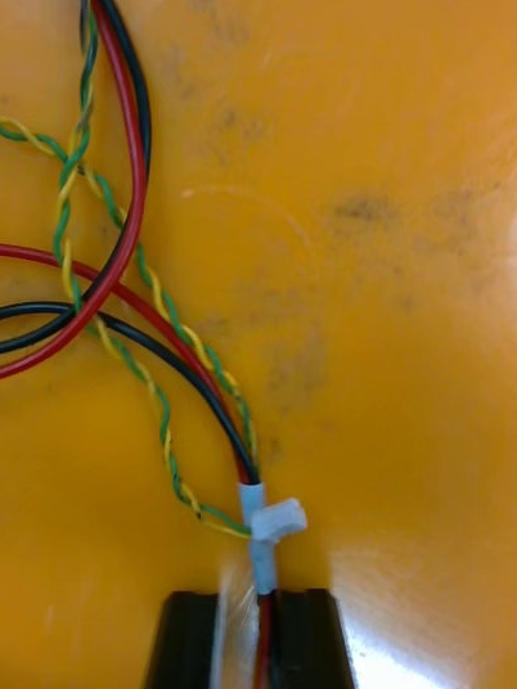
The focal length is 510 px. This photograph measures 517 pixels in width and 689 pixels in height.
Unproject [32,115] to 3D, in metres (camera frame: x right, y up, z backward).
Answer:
(-0.033, 0.034, -0.074)

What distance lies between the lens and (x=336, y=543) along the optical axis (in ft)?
0.305

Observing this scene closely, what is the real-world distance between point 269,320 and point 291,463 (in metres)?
0.026

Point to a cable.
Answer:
[261,526]

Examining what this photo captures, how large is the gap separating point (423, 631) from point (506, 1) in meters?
0.109

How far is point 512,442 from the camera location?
0.293 ft

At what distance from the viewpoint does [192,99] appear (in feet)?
0.242

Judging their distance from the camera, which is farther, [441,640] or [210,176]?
[441,640]

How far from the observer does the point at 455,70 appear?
0.243ft

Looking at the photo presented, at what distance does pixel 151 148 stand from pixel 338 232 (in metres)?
0.031

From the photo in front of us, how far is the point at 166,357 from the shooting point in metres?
0.082

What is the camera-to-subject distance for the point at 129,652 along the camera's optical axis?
9.8 cm

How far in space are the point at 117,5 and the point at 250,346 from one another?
53 mm

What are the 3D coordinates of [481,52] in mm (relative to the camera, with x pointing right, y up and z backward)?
(32, 42, -74)

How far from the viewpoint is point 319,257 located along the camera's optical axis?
0.080 meters

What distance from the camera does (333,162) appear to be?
0.077 metres

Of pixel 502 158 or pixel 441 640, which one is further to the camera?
pixel 441 640
